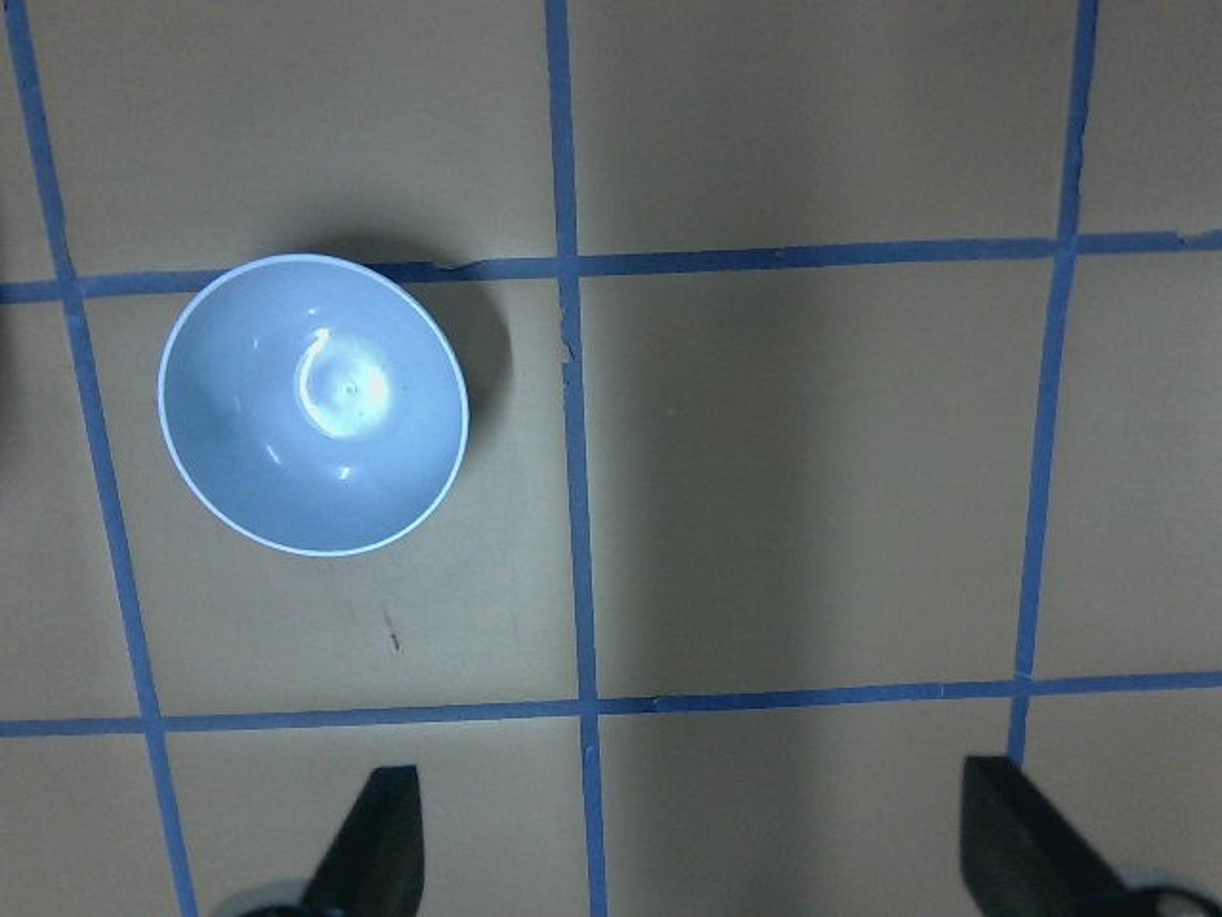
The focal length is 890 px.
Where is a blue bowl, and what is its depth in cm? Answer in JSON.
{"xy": [312, 392], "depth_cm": 43.9}
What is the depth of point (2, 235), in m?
0.421
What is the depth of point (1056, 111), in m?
0.413
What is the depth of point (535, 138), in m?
0.413
